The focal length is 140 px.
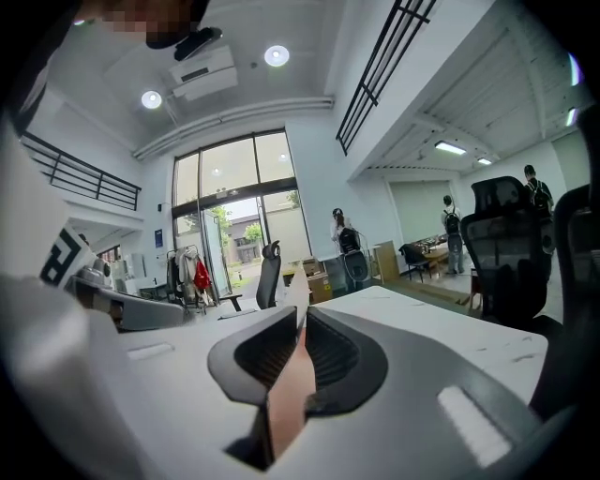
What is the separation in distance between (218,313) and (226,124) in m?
4.478

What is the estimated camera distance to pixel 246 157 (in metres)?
3.286

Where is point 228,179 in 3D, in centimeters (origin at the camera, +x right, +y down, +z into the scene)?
(-188.5, -148.4, 321.9)

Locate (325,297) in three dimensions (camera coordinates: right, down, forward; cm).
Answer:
(38.6, 98.5, 219.7)

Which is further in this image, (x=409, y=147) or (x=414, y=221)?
(x=414, y=221)

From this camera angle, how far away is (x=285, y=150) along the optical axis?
335.2cm

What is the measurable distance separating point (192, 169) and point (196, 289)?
10.445 ft

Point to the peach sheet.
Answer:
(291, 395)

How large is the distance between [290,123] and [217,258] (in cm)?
403.6

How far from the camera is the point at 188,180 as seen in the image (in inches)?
122.44

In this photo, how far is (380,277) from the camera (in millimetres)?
2717

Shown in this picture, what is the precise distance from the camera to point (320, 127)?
3140 millimetres

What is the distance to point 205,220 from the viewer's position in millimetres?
3077

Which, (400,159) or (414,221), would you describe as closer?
(400,159)

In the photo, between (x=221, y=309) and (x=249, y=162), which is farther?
(x=249, y=162)

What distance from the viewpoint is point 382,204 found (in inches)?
121.50

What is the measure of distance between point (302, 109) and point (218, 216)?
3617 millimetres

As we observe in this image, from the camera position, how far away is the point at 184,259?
245.9 centimetres
